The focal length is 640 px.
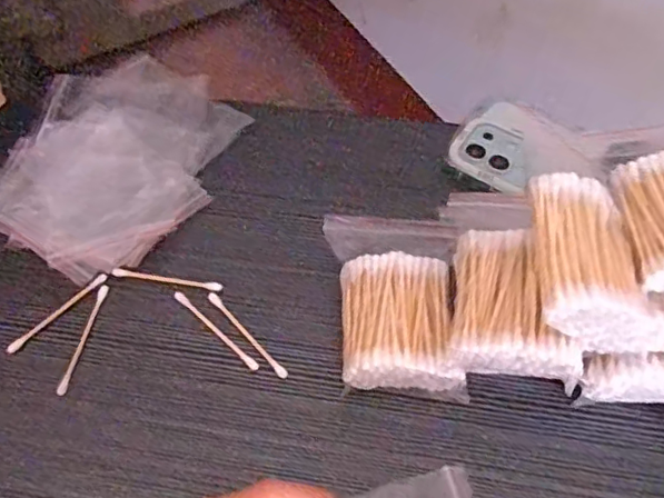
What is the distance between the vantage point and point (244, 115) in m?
0.453

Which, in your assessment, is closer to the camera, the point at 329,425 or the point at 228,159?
the point at 329,425

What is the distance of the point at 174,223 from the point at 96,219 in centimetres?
4.9

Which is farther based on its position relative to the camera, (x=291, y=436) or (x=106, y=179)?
(x=106, y=179)

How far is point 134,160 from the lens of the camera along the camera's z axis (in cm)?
42.6

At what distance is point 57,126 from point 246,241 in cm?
16.5

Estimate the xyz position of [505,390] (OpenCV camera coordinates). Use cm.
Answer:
(9.3, 7.7, 35.0)

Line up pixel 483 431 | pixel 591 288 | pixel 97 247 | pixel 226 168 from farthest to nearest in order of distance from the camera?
pixel 226 168
pixel 97 247
pixel 483 431
pixel 591 288

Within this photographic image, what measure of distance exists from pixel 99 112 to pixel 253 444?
262mm

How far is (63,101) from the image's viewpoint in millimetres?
461

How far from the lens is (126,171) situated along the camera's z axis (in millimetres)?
420

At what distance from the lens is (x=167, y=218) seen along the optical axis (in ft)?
1.330

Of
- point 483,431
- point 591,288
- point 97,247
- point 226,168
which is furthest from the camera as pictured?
point 226,168

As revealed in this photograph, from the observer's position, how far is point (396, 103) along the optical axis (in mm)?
1079

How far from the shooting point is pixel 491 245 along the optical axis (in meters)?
0.339

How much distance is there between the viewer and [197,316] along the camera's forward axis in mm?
379

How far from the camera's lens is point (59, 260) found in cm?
38.1

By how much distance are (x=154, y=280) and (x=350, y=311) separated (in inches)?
5.00

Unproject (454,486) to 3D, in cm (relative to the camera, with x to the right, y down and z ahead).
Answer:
(5.2, 10.2, 27.8)

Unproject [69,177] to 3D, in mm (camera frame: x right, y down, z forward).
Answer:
(-175, -48, 415)

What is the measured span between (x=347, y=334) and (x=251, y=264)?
0.294 feet

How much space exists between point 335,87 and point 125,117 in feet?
2.344

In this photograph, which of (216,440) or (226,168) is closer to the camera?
(216,440)
